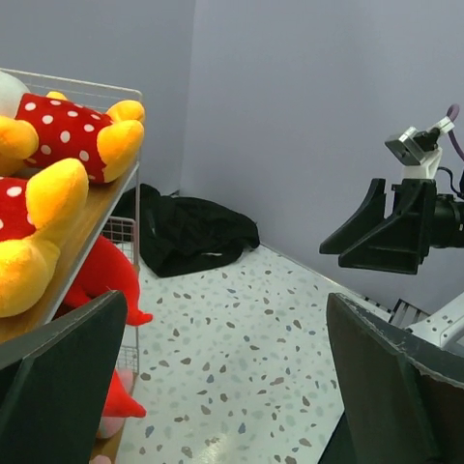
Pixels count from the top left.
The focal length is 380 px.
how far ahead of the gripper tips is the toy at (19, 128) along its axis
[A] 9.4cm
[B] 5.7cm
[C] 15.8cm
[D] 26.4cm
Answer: C
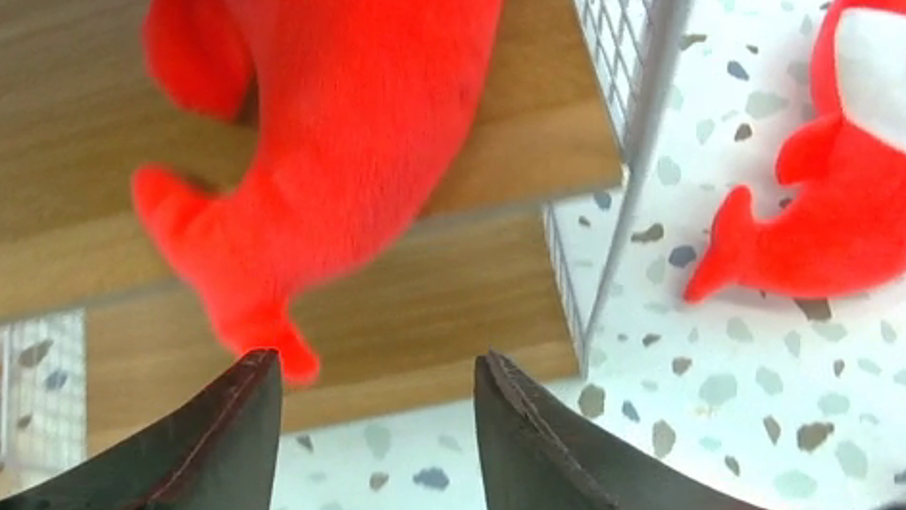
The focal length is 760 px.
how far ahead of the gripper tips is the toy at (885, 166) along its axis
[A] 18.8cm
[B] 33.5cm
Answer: A
